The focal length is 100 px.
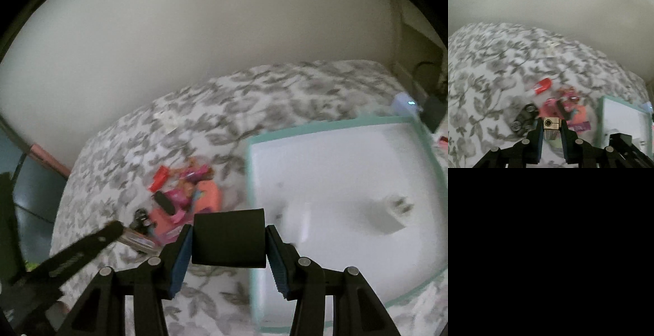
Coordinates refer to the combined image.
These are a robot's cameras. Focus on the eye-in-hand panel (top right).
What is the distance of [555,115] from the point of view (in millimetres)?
201

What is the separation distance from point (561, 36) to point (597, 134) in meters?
0.410

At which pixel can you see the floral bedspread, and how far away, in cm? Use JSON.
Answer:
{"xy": [468, 82], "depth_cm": 22.6}

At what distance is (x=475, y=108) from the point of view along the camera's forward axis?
19.3 centimetres

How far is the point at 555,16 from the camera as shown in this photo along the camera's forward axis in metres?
0.407

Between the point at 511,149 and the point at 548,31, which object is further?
the point at 548,31

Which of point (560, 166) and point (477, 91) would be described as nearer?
point (560, 166)

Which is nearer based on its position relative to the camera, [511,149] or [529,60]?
[511,149]

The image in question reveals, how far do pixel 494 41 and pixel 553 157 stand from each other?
443 millimetres

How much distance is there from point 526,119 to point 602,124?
17.5 centimetres

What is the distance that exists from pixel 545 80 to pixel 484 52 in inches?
9.97

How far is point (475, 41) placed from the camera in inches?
13.05

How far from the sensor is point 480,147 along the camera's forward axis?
0.486ft

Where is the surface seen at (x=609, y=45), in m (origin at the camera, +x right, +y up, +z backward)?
(0.296, 0.204, -0.428)

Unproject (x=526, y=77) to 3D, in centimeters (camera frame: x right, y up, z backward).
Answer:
(-6.7, 1.9, -27.0)

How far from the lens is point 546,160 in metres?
0.165

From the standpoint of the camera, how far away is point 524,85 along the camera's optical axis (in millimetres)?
256

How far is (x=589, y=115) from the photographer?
0.795 feet
